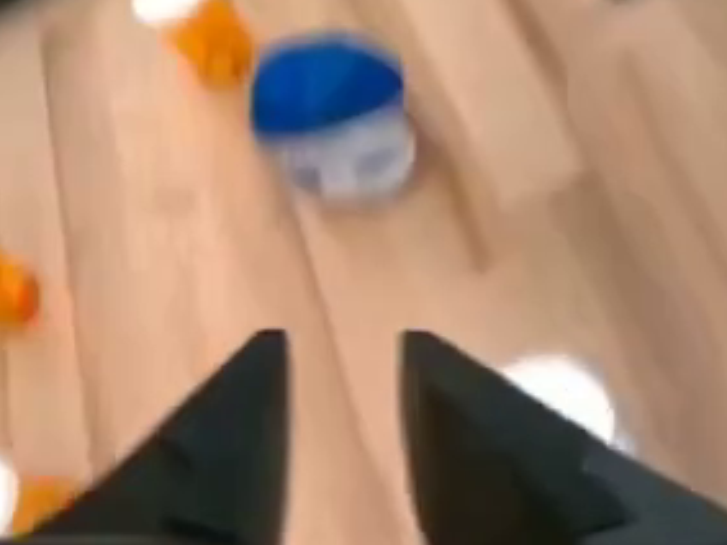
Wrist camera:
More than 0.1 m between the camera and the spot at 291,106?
Yes
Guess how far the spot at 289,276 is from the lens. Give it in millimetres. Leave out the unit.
414
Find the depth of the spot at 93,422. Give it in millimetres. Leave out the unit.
419
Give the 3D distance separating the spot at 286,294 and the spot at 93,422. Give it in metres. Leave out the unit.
0.12
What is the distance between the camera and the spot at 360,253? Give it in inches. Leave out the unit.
16
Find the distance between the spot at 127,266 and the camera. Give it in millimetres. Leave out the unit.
448
